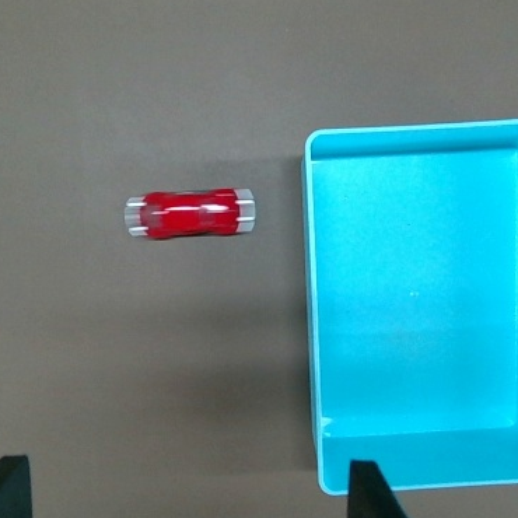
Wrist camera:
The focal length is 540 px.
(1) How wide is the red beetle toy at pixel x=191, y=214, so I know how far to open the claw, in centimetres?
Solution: About 4.1 centimetres
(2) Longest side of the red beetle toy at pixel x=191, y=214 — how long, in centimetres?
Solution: About 12.9 centimetres
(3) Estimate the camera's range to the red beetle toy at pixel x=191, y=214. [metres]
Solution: About 0.511 metres
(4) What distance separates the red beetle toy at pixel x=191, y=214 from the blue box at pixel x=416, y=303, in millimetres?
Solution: About 252 millimetres
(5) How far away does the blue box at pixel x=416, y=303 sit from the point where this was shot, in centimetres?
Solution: About 56.5 centimetres
